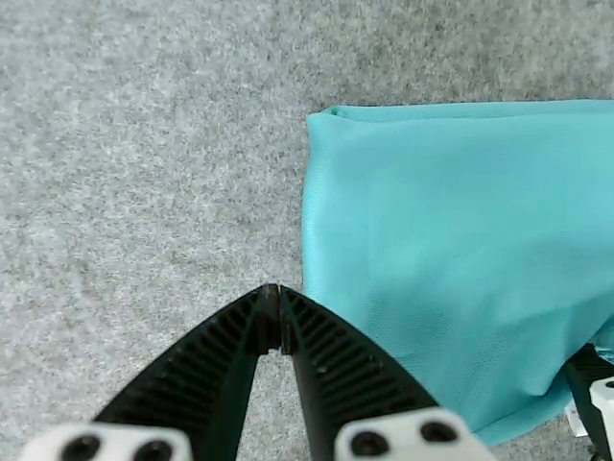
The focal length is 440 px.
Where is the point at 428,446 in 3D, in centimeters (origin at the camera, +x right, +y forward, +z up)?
(2.2, 7.1, -3.6)

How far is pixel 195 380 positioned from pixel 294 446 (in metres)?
0.15

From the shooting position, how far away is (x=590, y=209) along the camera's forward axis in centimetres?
18.8

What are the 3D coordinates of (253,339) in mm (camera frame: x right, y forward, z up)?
(-11, 113, -30)

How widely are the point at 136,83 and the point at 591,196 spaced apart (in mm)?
197

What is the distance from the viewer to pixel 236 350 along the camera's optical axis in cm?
10.1

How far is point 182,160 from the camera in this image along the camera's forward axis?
0.19 m

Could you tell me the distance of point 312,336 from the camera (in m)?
0.11

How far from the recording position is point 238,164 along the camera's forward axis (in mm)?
188

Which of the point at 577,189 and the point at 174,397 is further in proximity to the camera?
the point at 577,189

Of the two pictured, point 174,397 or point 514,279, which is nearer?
point 174,397

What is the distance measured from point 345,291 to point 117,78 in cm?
13.1

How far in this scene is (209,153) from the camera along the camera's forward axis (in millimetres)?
186

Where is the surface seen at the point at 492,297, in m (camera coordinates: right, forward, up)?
(0.088, 0.195, -0.032)

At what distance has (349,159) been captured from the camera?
0.18 metres

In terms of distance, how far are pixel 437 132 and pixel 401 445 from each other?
5.65 inches

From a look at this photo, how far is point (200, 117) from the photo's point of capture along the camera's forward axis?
183mm

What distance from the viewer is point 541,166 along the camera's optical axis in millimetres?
188

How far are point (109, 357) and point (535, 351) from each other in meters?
0.20

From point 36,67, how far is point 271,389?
0.576 ft
